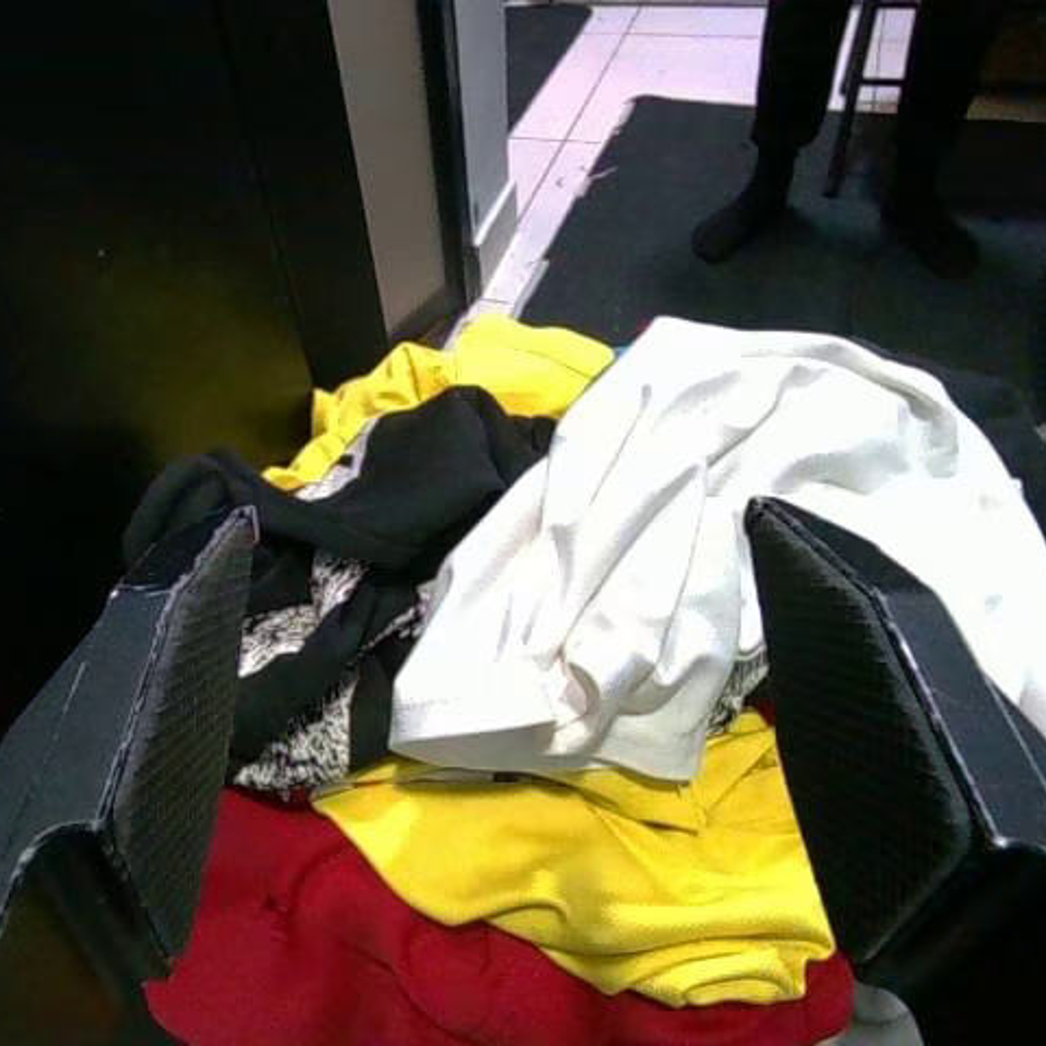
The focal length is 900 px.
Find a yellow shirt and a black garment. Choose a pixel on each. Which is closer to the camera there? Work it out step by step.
Yellow shirt: at (532, 369), depth ≈ 41.1 cm
Black garment: at (441, 458), depth ≈ 30.5 cm
Comparison: 30.5 < 41.1
Closer: black garment
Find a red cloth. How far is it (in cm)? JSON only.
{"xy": [306, 953], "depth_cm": 31.1}
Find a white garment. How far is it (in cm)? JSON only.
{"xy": [591, 630], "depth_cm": 26.6}
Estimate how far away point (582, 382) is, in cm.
40.4
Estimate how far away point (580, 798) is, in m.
0.309
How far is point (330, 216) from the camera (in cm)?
48.8
